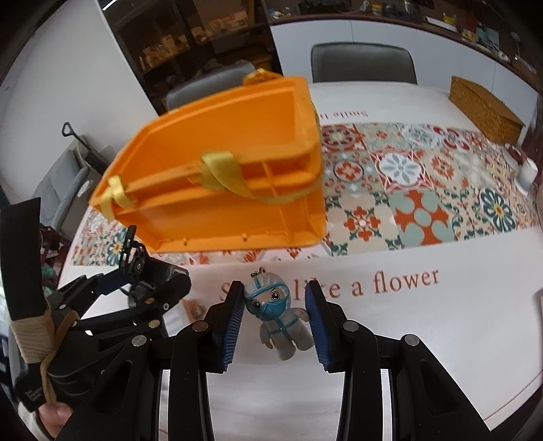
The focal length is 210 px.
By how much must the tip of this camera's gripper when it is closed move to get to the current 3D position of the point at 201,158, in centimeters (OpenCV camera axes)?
(-5.4, -9.1, 0.8)

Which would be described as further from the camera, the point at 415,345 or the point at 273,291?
the point at 273,291

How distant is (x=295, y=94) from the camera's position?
21.0 centimetres

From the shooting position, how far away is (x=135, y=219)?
0.789 ft

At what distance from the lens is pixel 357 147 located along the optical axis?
335 millimetres

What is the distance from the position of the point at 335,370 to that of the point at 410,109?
1.903ft

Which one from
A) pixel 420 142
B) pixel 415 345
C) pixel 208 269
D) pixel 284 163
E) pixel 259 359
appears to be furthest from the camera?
pixel 420 142

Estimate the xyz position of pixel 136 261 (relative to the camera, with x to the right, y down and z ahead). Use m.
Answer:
(-0.118, 0.024, 0.150)

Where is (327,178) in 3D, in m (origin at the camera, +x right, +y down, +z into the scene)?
(0.082, -0.086, 0.311)

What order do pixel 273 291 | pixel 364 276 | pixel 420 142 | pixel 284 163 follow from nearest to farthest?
pixel 273 291 → pixel 284 163 → pixel 364 276 → pixel 420 142

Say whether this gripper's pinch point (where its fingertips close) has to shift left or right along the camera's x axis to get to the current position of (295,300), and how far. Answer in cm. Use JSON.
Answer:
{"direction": "right", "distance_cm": 2.2}

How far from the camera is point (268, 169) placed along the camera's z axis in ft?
0.495

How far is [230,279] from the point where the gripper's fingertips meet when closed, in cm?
14.4

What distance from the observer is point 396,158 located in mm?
301

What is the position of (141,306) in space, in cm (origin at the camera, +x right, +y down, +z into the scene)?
(-8.4, 4.6, 10.7)

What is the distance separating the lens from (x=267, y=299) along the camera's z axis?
0.104 metres

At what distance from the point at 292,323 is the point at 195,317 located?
0.605 feet

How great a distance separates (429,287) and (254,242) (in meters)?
0.226

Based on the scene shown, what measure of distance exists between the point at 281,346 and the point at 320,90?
2.101 ft

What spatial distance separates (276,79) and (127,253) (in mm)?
282

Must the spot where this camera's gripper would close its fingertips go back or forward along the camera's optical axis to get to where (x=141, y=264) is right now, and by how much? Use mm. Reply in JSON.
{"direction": "forward", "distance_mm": 22}

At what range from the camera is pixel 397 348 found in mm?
64

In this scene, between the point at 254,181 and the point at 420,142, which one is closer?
the point at 254,181

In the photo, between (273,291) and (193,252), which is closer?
(273,291)

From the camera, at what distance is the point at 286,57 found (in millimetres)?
761

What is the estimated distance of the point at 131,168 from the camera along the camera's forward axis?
0.865ft

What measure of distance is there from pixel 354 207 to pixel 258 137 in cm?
18.4
